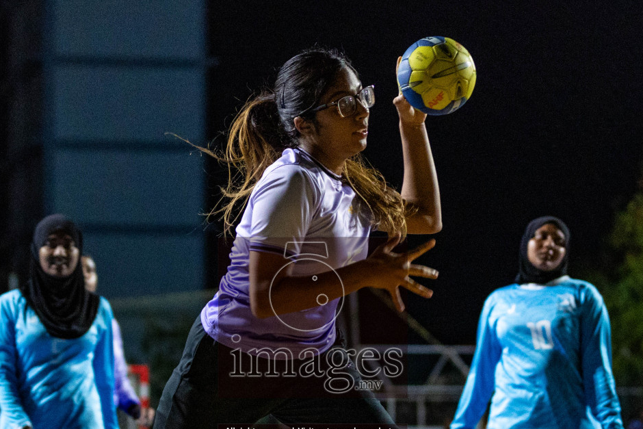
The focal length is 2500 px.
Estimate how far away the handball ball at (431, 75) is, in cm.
805.3
